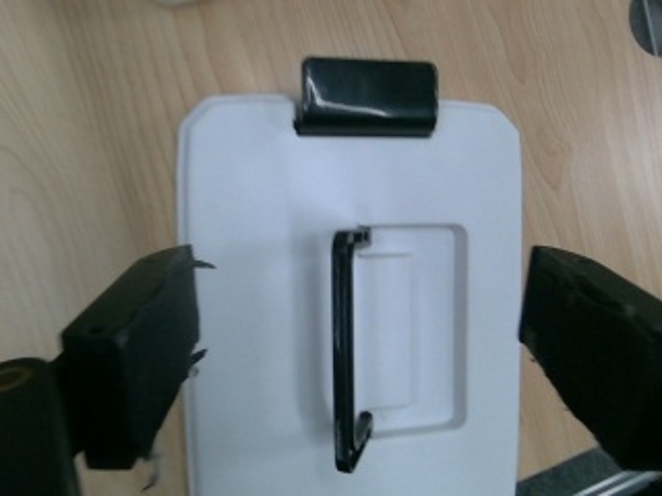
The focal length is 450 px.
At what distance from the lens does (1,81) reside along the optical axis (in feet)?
0.70

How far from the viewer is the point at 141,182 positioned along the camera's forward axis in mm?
228

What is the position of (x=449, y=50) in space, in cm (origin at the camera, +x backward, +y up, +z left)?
(-25.4, 11.2, -6.7)

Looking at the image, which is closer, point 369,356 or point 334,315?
point 334,315

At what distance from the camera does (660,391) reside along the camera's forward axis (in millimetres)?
65

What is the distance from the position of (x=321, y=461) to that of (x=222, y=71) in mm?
206

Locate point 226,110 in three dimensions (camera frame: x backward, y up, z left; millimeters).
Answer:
(-207, 64, 48)

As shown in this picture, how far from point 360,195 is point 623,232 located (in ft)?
0.59

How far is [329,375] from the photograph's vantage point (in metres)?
0.22

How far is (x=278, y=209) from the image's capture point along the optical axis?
8.41 inches

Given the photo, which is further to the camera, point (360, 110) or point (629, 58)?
point (629, 58)

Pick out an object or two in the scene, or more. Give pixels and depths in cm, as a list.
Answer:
- handle (346, 350): 19.6 cm

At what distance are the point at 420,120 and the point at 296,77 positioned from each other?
73 millimetres

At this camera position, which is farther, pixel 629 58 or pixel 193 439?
pixel 629 58

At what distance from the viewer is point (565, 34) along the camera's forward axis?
0.876 feet

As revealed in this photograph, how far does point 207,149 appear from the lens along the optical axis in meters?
0.21

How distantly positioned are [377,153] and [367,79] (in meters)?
0.04

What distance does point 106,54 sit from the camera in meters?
0.22
